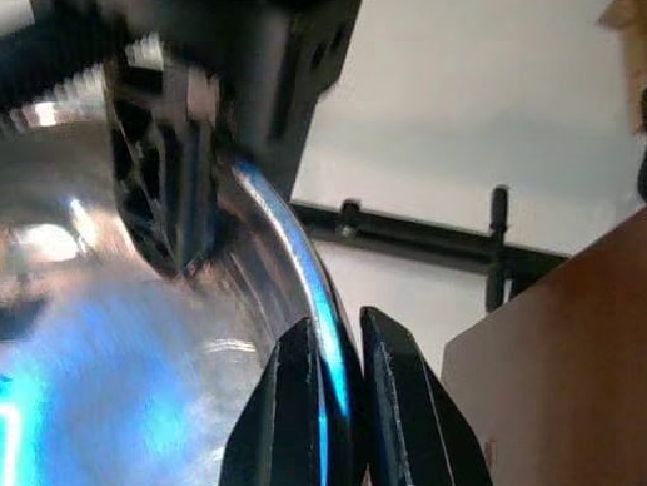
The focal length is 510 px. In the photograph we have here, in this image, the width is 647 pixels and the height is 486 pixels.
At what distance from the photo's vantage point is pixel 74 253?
155mm

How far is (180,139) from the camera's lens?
0.354 ft

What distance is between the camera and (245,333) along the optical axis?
0.13 metres

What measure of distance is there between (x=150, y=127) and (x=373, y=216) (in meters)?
0.66

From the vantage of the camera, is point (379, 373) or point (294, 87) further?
point (294, 87)

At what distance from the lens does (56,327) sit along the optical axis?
15.1cm

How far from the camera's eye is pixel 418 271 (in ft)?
2.67

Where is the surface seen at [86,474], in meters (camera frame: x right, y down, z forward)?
(-0.065, 0.064, 0.134)

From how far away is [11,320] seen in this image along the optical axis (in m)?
0.16

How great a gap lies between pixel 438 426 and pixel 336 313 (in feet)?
0.09

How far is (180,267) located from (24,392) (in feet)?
0.23

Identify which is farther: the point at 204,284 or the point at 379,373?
the point at 204,284

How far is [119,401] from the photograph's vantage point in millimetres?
141

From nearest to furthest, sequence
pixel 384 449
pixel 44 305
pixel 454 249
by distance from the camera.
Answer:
pixel 384 449 → pixel 44 305 → pixel 454 249

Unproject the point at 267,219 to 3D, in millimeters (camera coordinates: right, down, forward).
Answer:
(-12, -5, 109)

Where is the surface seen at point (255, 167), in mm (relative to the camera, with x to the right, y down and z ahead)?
(-15, -17, 113)

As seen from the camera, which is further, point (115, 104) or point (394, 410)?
point (115, 104)

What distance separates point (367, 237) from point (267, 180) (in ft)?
2.17

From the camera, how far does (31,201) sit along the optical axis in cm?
15.0

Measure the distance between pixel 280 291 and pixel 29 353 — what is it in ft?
0.30

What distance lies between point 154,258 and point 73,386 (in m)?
0.05

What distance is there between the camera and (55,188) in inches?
5.76

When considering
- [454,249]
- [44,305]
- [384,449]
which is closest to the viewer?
[384,449]
